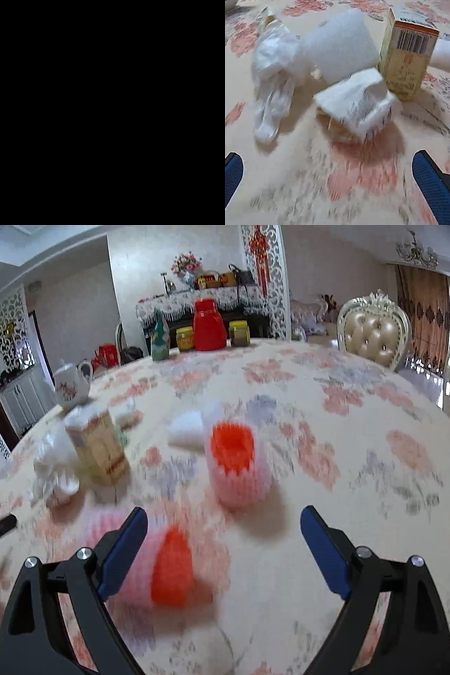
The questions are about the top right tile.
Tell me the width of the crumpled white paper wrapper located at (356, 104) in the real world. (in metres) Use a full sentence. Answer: The true width of the crumpled white paper wrapper located at (356, 104) is 0.055 m.
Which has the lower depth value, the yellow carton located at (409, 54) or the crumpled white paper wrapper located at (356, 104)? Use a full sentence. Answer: Comparing the yellow carton located at (409, 54) with the crumpled white paper wrapper located at (356, 104), the nearer to the camera is the crumpled white paper wrapper.
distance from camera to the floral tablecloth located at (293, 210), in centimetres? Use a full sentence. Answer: The floral tablecloth located at (293, 210) has a depth from the camera of 14.1 cm.
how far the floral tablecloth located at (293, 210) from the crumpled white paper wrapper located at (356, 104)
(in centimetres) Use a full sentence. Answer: Between the floral tablecloth located at (293, 210) and the crumpled white paper wrapper located at (356, 104), the distance is 10.3 cm.
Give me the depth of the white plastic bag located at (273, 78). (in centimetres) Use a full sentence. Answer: The white plastic bag located at (273, 78) has a depth from the camera of 20.0 cm.
